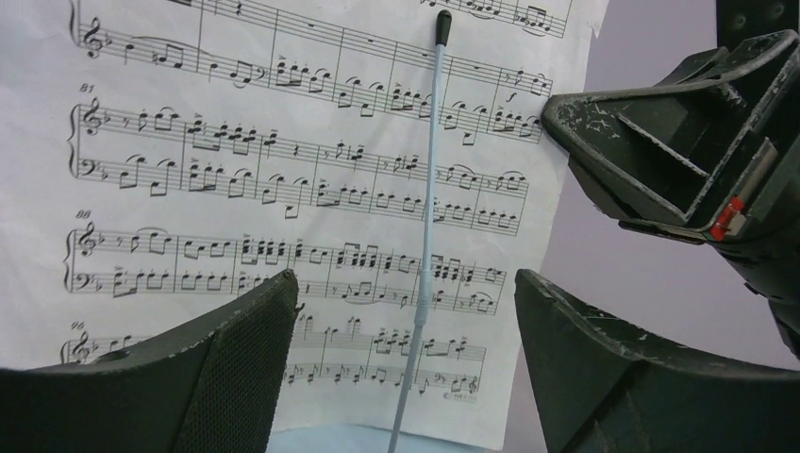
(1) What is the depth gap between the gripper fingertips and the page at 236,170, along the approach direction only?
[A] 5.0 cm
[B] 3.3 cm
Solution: B
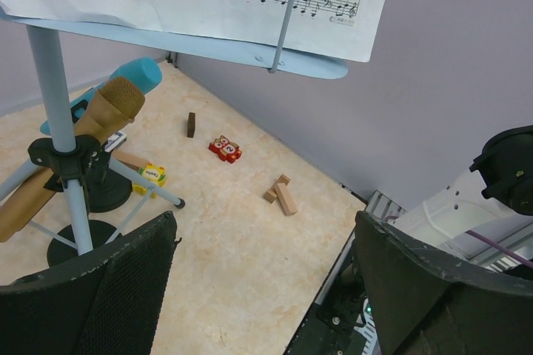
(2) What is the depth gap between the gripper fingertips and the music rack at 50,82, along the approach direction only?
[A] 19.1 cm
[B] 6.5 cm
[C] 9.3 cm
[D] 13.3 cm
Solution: D
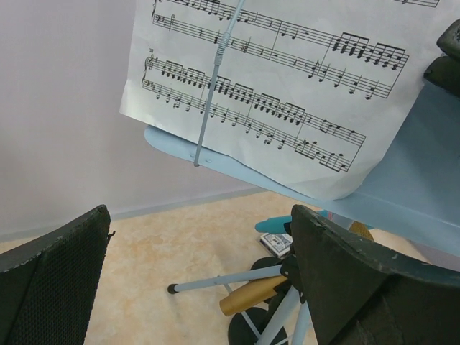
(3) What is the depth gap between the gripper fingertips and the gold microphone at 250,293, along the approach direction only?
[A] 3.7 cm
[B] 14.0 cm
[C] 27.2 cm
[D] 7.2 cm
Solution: D
